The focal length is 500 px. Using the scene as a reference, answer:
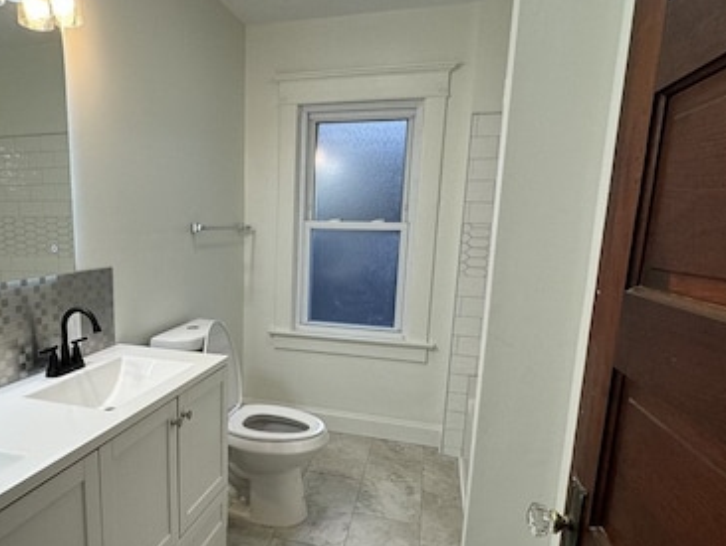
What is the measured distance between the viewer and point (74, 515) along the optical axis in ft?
3.09

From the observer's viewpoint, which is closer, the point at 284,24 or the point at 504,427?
the point at 504,427

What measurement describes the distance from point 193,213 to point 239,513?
1457mm

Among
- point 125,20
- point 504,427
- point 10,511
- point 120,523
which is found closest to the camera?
point 10,511

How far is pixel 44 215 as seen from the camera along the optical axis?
147 cm

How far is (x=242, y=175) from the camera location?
3061mm

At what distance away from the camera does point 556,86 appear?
4.02 feet

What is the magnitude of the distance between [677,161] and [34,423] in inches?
50.2

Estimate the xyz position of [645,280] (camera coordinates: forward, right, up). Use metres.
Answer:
(0.68, 0.32, -0.02)

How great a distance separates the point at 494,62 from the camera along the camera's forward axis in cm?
277

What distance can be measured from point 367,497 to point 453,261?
1370 mm

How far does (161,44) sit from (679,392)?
2.22m

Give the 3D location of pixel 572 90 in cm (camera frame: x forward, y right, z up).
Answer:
(122, 42, 38)

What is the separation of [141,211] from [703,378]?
75.4 inches

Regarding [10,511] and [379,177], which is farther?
[379,177]

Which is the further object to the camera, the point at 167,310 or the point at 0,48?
the point at 167,310

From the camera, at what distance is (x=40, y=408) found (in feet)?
3.75

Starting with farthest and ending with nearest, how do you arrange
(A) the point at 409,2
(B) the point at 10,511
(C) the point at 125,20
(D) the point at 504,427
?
(A) the point at 409,2 > (C) the point at 125,20 > (D) the point at 504,427 > (B) the point at 10,511

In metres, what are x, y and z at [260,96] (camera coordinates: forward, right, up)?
(3.03, -0.64, 1.04)

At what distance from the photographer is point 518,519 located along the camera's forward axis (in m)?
1.34

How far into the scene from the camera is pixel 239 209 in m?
3.02

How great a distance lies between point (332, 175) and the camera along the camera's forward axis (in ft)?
10.5

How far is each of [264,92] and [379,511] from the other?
240 cm
